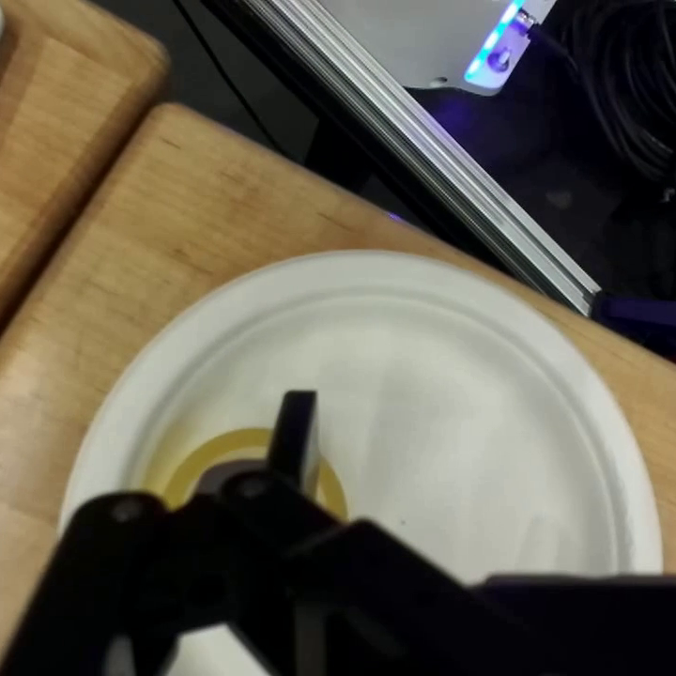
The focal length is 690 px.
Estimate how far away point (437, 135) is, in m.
0.447
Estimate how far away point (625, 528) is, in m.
0.188
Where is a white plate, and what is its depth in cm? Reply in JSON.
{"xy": [481, 453], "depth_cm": 19.7}
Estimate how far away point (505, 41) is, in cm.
47.3
